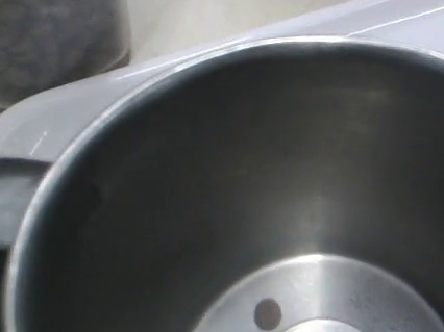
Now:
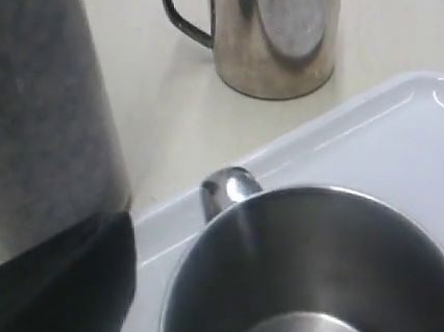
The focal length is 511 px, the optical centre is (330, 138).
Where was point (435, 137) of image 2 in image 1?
out of view
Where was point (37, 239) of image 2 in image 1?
[3, 65]
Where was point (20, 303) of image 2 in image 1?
on the gripper
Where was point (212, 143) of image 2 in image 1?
[233, 10]
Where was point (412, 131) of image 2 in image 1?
out of view
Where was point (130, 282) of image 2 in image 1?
on the gripper
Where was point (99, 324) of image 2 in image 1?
on the gripper
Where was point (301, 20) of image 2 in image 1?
out of view
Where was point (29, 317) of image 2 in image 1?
on the gripper
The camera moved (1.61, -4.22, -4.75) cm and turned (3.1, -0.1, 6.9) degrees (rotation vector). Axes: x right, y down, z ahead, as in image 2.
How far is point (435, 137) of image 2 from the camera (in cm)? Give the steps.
In image 1: out of view, so can't triangulate
Depth ≈ 29.4 cm
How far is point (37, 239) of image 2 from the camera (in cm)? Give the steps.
In image 1: (3, 65)
Lens distortion: too large to triangulate
Depth ≈ 20.7 cm
